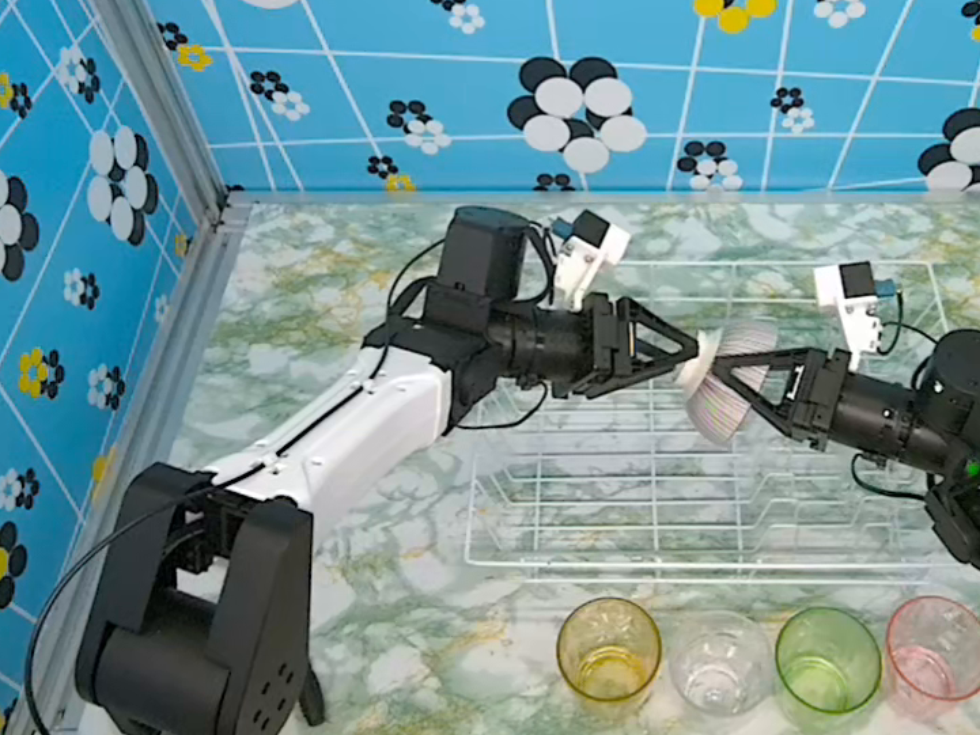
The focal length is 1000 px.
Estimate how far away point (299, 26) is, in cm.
107.9
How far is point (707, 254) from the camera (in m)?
1.177
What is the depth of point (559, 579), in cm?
92.1
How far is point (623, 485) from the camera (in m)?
0.983
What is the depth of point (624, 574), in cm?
92.6
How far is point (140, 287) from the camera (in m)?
1.129
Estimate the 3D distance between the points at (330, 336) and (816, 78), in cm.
61.5
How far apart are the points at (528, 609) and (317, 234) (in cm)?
53.8
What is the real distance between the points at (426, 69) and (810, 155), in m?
0.467
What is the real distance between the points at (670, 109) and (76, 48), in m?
0.625
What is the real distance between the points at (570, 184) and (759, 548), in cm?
53.8
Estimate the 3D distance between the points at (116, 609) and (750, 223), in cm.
85.4
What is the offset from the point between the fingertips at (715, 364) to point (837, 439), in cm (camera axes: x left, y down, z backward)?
-8.9, 5.4, 4.1
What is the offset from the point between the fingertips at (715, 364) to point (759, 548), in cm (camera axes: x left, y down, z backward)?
-4.9, 17.5, -10.7
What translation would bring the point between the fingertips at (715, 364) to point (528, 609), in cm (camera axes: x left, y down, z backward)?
16.1, 23.0, -10.4
